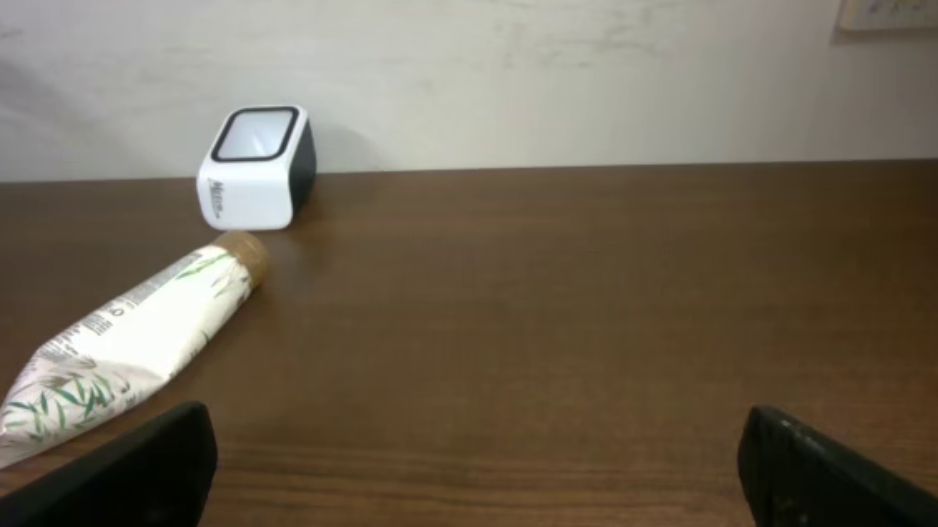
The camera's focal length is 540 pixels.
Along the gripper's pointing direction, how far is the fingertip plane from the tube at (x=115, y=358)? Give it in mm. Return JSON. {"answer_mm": 189}
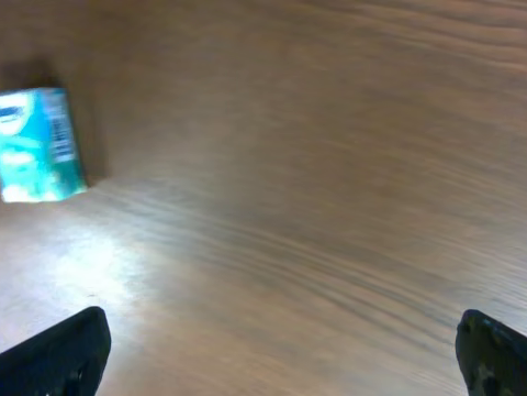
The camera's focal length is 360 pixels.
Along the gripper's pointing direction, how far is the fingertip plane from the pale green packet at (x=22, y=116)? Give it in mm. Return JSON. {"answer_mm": 161}
